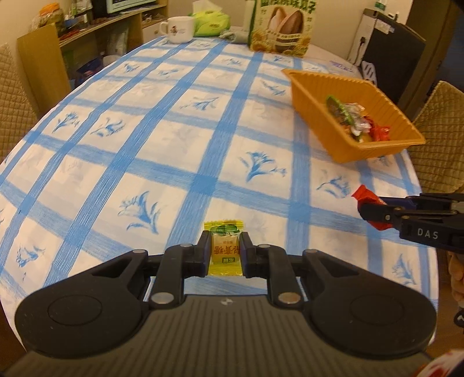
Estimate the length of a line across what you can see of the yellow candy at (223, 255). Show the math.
Physical size ≈ 4.3 cm
Endpoints: (223, 219), (224, 276)
Size in pixels = √((224 - 223)² + (276 - 219)²) = 57 px
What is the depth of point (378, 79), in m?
0.793
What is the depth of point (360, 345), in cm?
3.4
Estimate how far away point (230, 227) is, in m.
0.161
